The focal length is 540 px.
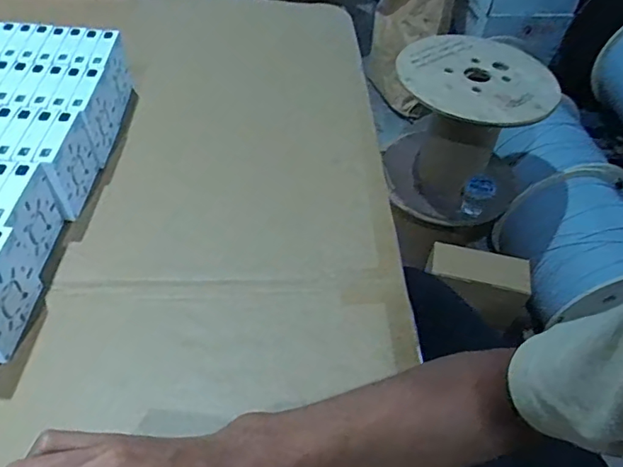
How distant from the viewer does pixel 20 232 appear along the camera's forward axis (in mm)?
496

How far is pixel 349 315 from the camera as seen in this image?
1.741ft

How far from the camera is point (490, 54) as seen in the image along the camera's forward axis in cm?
121.2

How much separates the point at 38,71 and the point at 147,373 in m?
0.380

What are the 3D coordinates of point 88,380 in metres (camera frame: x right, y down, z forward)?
(-0.192, 0.126, 0.464)

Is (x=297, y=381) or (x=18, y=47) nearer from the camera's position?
(x=297, y=381)

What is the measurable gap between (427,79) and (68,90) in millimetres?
729

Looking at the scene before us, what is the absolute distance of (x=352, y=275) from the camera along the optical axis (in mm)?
563

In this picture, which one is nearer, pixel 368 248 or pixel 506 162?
pixel 368 248

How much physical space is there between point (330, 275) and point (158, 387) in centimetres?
19.9

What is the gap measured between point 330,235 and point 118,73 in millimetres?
352

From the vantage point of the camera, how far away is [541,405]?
375mm

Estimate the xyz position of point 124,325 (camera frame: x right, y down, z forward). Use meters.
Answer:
(-0.175, 0.086, 0.505)

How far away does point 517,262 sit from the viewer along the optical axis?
3.949ft

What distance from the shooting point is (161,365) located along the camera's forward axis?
48.7 cm

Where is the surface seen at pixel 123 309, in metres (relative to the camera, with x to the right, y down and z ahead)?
(-0.179, 0.072, 0.515)

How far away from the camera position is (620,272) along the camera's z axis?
113.0cm

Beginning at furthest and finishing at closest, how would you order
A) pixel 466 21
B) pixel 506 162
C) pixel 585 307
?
pixel 466 21
pixel 506 162
pixel 585 307

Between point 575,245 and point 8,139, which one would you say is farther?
point 575,245

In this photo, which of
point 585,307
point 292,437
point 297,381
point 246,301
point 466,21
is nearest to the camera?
point 292,437

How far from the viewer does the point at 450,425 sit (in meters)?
0.394

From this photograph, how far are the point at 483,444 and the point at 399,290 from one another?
0.584ft

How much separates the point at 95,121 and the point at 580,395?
548 millimetres
